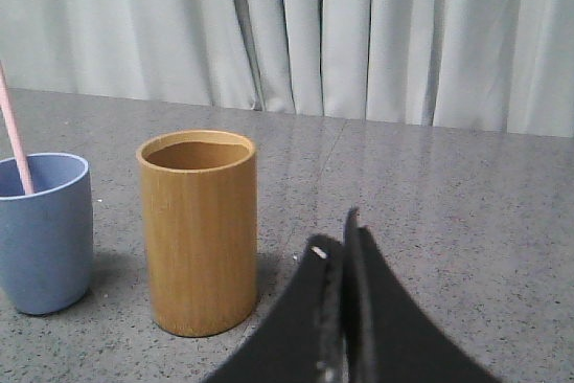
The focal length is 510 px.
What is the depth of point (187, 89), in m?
0.883
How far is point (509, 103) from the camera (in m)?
0.804
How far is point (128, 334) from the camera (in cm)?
37.3
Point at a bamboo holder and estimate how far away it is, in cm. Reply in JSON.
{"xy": [199, 172], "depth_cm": 33.2}
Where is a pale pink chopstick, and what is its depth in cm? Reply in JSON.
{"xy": [26, 184], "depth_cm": 39.0}
